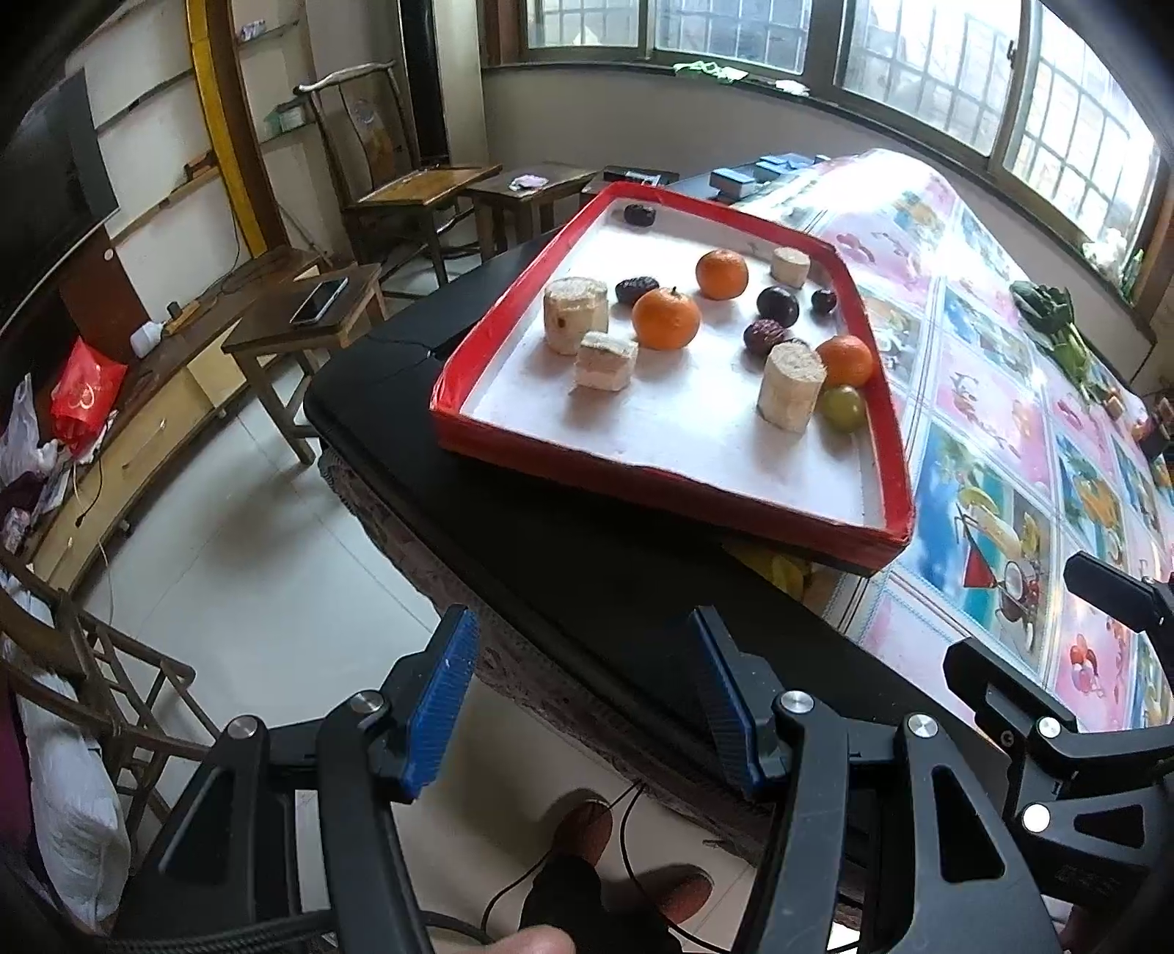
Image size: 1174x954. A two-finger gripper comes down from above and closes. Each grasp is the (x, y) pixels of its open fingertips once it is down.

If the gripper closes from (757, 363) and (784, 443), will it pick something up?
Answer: Yes

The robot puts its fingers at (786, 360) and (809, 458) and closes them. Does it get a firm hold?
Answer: Yes

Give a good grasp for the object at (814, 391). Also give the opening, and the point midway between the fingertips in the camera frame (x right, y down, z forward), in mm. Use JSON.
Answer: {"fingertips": [[737, 377], [828, 429]], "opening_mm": 53, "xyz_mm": [99, -46, 205]}

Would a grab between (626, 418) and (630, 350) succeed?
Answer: Yes

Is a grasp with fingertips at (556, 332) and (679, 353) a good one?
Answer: No

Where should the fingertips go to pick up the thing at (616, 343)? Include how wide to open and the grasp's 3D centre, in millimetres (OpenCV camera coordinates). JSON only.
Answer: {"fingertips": [[548, 363], [665, 388]], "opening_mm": 58, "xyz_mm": [11, -58, 211]}

